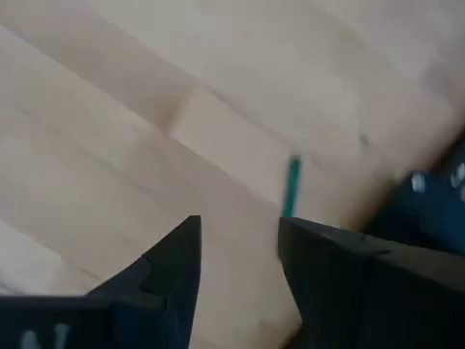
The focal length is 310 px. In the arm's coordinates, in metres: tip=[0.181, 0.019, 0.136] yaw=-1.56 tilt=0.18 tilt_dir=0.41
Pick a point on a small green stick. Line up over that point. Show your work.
Small green stick: at (291, 186)
Spot straight below the gripper: (243, 160)
Error right in the picture ≈ 0.041 m
Error up in the picture ≈ -0.022 m
Picture right, in the arm's axes = (cos(yaw), sin(yaw)) = (cos(-1.56), sin(-1.56)) = (0.011, -1.000)
Picture up, in the arm's axes = (-sin(yaw), cos(yaw)) = (1.000, 0.011)
Move = error right × picture right + error up × picture up = 0.041 × (0.011, -1.000) + (-0.022) × (1.000, 0.011) = (-0.022, -0.041) m
Target = tip + move = (0.181, 0.019) + (-0.022, -0.041) = (0.159, -0.022) m
Distance to move = √((-0.022)² + (-0.041)²) = 0.047 m
Lined up before the move (within 0.02 m)? 0.047 ≥ 0.02, so no
